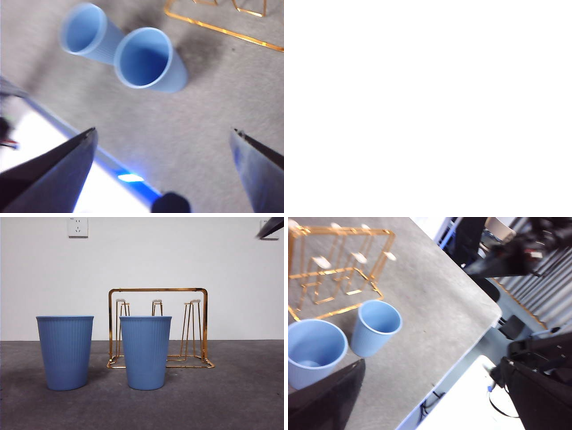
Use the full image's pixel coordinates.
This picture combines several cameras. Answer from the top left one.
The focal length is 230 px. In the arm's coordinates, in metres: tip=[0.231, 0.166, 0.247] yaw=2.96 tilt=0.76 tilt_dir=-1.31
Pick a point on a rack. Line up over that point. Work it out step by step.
Rack: at (240, 3)
Spot straight below the gripper: (225, 151)
Gap right in the image ~ 0.040 m
Gap up in the image ~ 0.232 m
Image right, in the arm's axes = (cos(yaw), sin(yaw)) = (cos(2.96), sin(2.96)) = (-0.984, 0.181)
Image up, in the arm's axes = (-sin(yaw), cos(yaw)) = (-0.181, -0.984)
Move = gap right * image right + gap up * image up = 0.040 * (-0.984, 0.181) + 0.232 * (-0.181, -0.984) = (-0.081, -0.221) m
Target = tip + move = (0.231, 0.166) + (-0.081, -0.221) = (0.150, -0.055) m
Length of the move = sqrt((-0.081)**2 + (-0.221)**2) = 0.235 m
Lined up before the move (within 0.02 m)? 0.235 >= 0.02, so no
